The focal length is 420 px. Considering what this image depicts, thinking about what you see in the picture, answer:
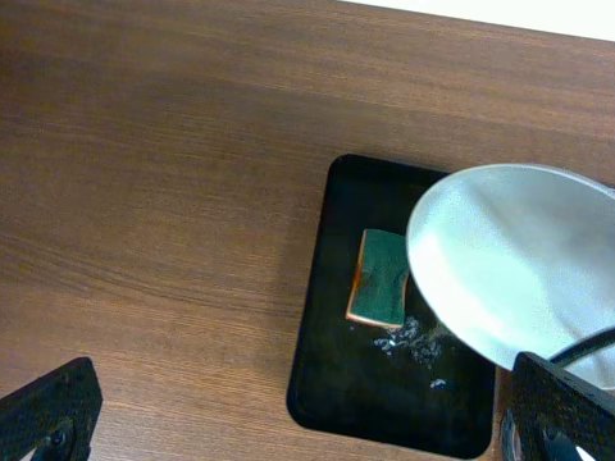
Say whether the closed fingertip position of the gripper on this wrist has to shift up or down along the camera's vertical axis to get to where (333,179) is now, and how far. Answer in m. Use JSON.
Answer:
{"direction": "up", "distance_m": 0.090}

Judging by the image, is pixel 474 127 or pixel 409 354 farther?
pixel 474 127

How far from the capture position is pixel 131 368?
0.41m

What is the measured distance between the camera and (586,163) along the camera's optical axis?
0.49 metres

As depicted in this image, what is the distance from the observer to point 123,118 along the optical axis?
1.595ft

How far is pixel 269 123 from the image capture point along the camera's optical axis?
1.607 ft

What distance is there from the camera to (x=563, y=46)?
0.54 m

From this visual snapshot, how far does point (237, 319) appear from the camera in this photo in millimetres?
422

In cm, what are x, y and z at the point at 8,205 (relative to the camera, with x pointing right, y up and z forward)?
(-32.6, 2.7, 44.9)

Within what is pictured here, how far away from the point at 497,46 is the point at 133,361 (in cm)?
57.3

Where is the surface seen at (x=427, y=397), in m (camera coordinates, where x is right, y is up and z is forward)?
(0.118, -0.164, 0.406)

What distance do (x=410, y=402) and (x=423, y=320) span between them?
0.08 meters

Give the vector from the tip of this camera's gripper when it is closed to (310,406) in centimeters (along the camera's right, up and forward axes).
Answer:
(0.4, -13.6, 30.6)

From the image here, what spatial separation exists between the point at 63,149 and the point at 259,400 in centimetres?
35.4

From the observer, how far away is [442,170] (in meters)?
0.48

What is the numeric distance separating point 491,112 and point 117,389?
1.702 ft

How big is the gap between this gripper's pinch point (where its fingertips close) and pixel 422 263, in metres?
0.25

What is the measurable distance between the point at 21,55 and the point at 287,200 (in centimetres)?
38.3

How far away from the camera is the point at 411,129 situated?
0.49m

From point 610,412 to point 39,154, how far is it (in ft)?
1.80

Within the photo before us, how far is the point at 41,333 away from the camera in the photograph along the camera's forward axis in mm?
412

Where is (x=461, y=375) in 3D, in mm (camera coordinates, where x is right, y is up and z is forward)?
(154, -145, 413)

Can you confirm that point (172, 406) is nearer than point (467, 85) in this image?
Yes

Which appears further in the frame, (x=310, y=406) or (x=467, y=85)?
(x=467, y=85)

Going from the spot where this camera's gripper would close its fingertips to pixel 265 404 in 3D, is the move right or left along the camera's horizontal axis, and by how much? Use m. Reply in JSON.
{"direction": "left", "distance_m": 0.039}
